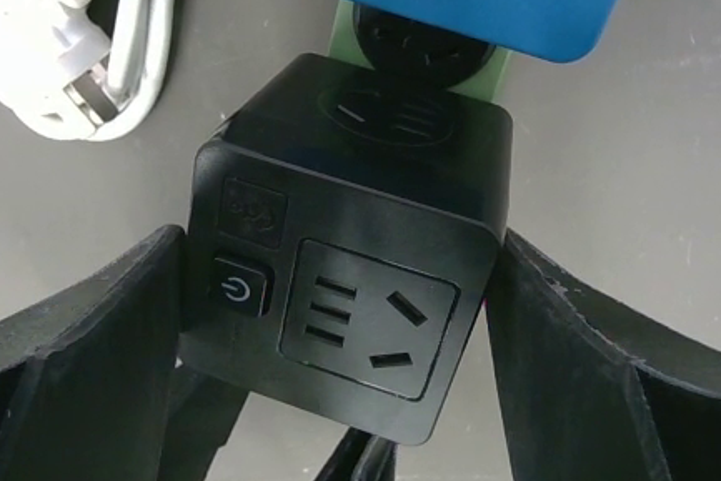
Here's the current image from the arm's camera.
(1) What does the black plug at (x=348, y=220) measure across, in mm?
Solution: 56 millimetres, roughly.
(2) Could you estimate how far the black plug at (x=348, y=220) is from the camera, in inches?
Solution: Approximately 4.6 inches.
